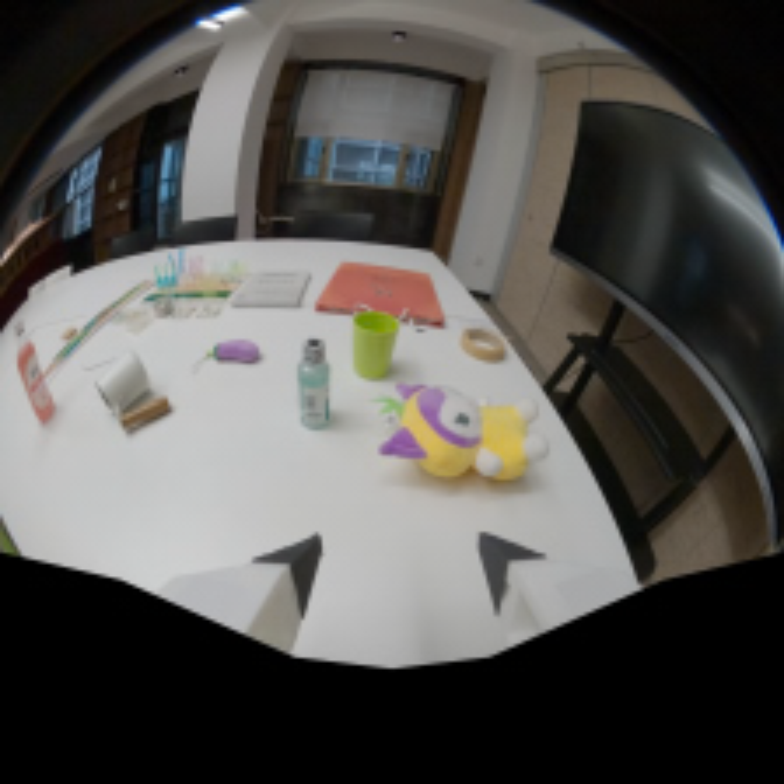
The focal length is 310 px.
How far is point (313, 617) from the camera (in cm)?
21.4
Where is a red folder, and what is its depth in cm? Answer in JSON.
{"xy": [379, 292], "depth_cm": 75.6}
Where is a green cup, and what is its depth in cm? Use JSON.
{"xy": [376, 344], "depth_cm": 44.8}
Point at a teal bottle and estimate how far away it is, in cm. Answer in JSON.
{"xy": [313, 386], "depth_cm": 35.1}
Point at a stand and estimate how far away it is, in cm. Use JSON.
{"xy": [638, 407], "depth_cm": 78.8}
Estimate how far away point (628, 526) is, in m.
0.952
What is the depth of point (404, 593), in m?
0.248
